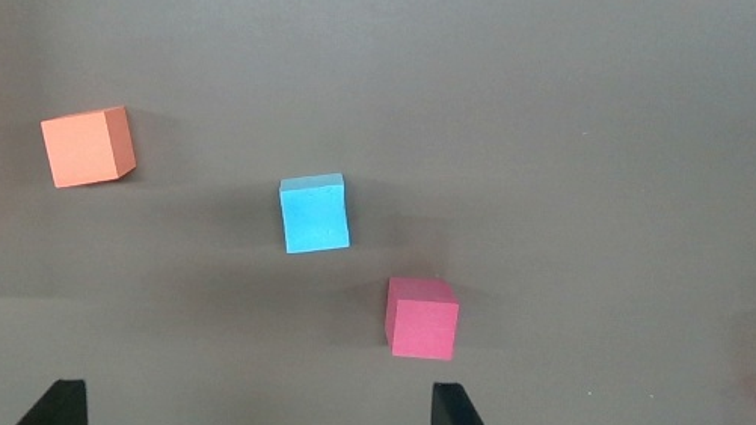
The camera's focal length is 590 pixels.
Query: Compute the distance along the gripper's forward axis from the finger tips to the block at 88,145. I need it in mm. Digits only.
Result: 367
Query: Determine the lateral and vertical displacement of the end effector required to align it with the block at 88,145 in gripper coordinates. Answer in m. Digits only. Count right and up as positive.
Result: [-0.180, 0.057]
